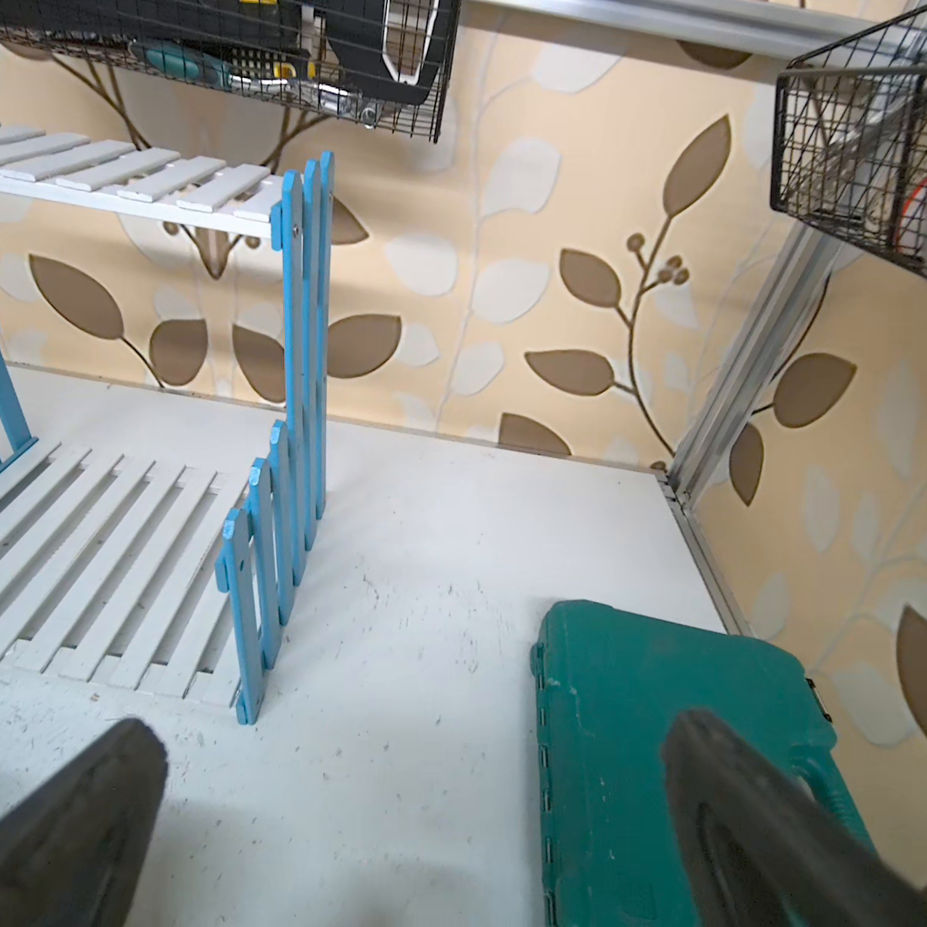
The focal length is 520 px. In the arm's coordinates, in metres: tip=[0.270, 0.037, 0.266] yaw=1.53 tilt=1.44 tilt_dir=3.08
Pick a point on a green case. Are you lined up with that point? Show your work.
Green case: pixel (622, 667)
Spot straight below the gripper: below the image
Gap right in the image ≈ 0.171 m
Gap up in the image ≈ 0.169 m
Image right, in the arm's axes = (cos(yaw), sin(yaw)) = (cos(1.53), sin(1.53)) = (0.041, 0.999)
Image up, in the arm's axes = (-sin(yaw), cos(yaw)) = (-0.999, 0.041)
Move = gap right · image right + gap up · image up = 0.171 · (0.041, 0.999) + 0.169 · (-0.999, 0.041) = (-0.162, 0.178) m
New position = tip + move = (0.270, 0.037) + (-0.162, 0.178) = (0.108, 0.215) m
Length of the move = √((-0.162)² + 0.178²) = 0.241 m
Lined up (within 0.02 m)? 0.241 ≥ 0.02, so no
